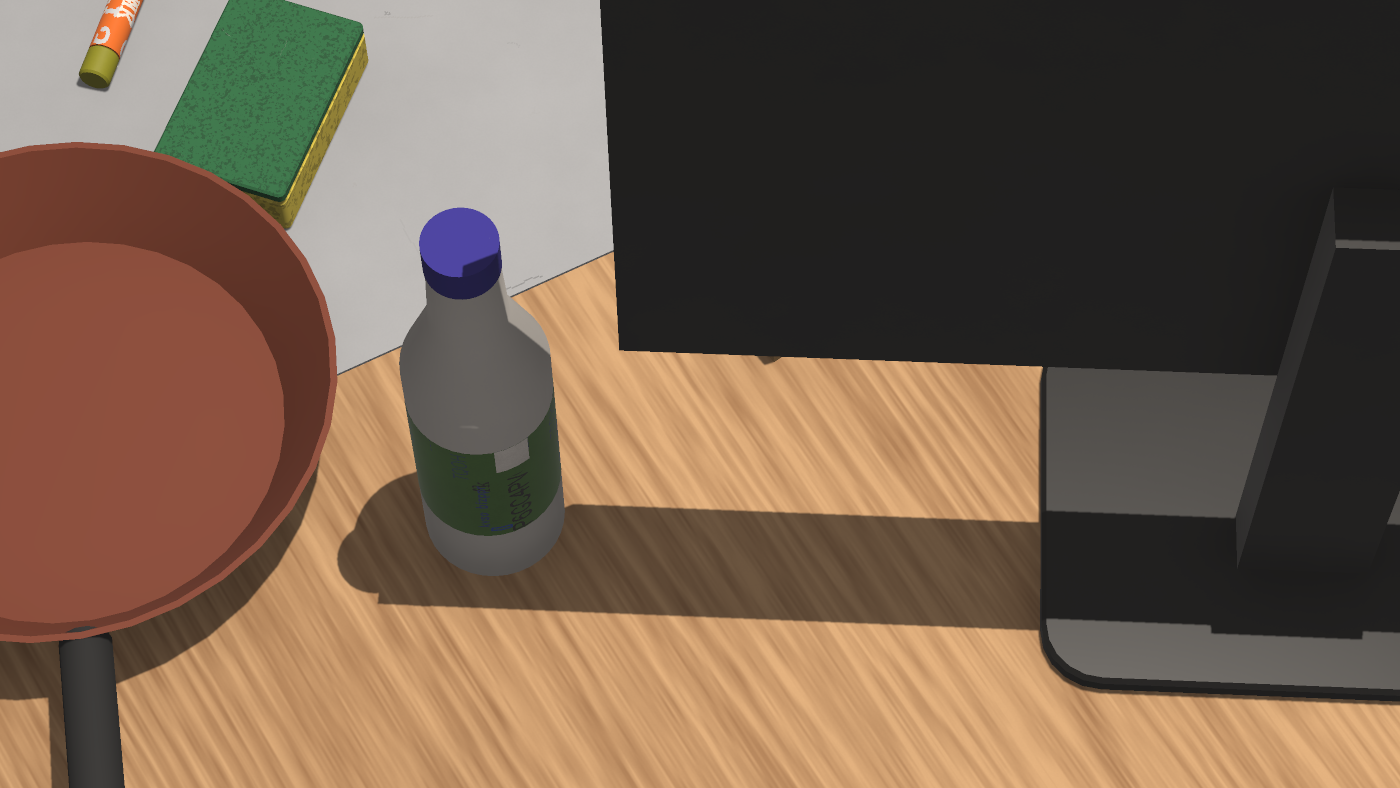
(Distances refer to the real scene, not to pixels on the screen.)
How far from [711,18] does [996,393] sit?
0.395 metres

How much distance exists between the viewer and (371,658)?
147.7 cm

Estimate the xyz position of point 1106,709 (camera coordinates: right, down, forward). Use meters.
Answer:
(0.170, 0.132, 1.464)

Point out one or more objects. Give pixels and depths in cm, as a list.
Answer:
- bottle (480, 406): 136.5 cm

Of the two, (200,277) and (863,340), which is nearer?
(863,340)

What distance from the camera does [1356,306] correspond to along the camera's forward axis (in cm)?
128.0

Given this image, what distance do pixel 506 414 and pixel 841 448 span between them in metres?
0.204

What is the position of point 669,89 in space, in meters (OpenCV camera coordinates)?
(-0.011, -0.106, 1.222)

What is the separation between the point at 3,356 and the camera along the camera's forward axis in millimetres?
1539

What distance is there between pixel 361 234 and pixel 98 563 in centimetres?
19.4

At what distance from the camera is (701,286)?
4.409ft

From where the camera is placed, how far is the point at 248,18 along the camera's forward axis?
158.9 cm

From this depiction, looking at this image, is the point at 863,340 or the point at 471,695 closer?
the point at 863,340

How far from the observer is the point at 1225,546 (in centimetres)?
148.8

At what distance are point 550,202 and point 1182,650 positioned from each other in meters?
0.350

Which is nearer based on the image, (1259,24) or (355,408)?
(1259,24)

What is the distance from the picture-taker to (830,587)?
1491mm

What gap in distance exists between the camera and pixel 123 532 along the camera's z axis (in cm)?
149.9
